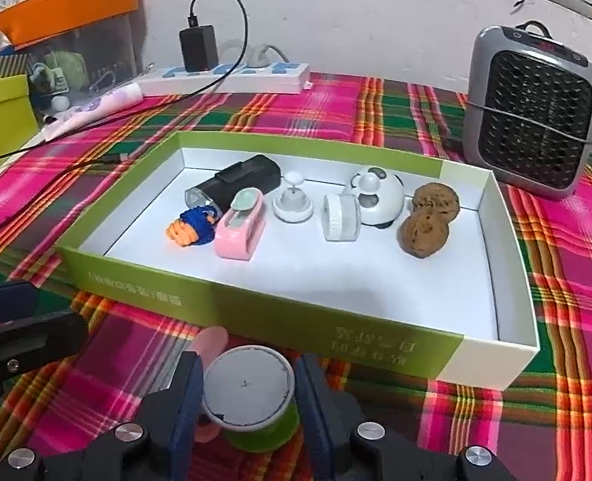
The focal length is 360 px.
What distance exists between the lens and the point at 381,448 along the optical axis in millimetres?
70

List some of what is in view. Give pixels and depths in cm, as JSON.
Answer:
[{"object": "white lid", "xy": [248, 395], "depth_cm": 11.3}, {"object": "green-and-white box lid", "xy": [366, 342], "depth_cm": 14.1}, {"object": "orange bin", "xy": [65, 9], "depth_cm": 38.0}]

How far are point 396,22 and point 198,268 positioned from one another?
518 mm

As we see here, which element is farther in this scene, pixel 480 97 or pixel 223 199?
pixel 480 97

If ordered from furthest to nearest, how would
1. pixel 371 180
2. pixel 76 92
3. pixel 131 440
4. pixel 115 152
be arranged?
pixel 76 92 > pixel 115 152 > pixel 371 180 > pixel 131 440

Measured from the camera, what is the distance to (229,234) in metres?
0.194

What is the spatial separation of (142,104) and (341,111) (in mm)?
273

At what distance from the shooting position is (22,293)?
5.27 inches

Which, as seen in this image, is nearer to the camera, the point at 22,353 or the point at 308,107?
the point at 22,353

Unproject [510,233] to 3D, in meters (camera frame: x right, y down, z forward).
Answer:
(0.120, -0.006, 0.177)

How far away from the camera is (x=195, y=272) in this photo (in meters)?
0.199

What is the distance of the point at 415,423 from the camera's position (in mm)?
133

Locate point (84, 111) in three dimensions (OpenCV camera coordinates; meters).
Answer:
(-0.269, -0.177, 0.395)

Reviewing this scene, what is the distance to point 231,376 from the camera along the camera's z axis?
4.66 inches

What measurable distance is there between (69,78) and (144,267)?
52.2 centimetres

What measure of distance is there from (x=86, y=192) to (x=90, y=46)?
14.78 inches

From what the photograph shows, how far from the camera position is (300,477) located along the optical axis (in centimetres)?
11.7

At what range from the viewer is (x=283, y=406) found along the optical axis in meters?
0.110
